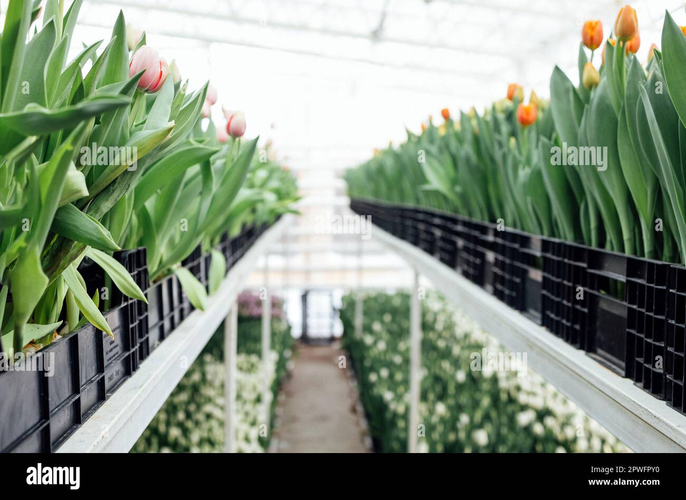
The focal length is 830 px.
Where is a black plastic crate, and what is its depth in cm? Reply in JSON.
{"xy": [647, 324], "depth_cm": 116.2}
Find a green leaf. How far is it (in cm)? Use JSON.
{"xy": [141, 150], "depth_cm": 104.2}
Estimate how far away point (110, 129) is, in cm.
104.8
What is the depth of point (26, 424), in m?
0.979
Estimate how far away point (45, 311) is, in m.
1.091
